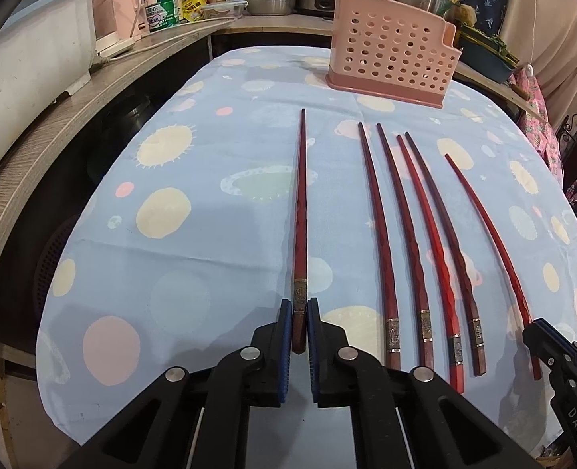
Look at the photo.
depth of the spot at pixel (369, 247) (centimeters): 15.6
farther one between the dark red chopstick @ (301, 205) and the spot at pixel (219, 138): spot at pixel (219, 138)
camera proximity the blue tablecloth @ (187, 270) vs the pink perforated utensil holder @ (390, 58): blue tablecloth
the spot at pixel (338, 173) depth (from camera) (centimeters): 19.3
